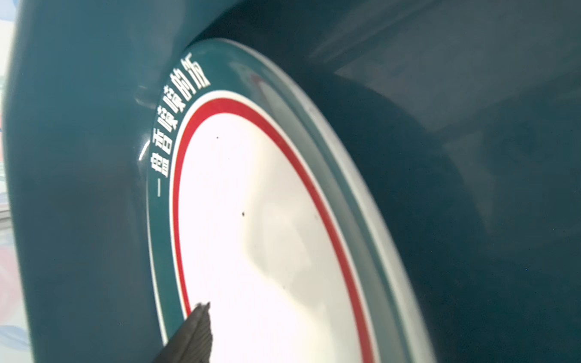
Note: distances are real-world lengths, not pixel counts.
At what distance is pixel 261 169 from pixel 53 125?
0.103 m

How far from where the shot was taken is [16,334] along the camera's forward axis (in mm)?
596

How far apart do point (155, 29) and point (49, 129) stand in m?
0.076

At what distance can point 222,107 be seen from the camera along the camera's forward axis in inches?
4.05

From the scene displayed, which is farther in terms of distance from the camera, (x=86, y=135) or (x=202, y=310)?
(x=86, y=135)

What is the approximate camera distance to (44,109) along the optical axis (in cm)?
12.0

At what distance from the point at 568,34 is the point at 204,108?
0.105m

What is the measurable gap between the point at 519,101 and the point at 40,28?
0.437 ft

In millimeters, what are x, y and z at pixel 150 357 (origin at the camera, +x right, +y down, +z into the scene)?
(-77, 90, 166)

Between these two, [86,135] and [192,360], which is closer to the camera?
[192,360]

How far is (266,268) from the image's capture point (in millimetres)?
110

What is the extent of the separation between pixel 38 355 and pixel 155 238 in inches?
2.58

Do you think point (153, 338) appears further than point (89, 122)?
Yes

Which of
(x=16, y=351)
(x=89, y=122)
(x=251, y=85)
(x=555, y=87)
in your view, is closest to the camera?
(x=555, y=87)

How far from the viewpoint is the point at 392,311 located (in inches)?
2.62

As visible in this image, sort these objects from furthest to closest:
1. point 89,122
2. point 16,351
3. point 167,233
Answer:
point 16,351
point 167,233
point 89,122

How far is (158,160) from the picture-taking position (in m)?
0.148

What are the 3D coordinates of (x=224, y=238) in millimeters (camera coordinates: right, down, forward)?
(-29, 23, 128)

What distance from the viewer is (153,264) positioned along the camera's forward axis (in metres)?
0.173

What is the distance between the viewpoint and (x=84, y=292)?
5.88 inches

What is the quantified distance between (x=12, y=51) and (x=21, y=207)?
0.233 ft

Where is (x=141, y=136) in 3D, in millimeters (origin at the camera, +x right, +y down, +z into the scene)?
(-83, -24, 159)

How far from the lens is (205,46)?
98 mm
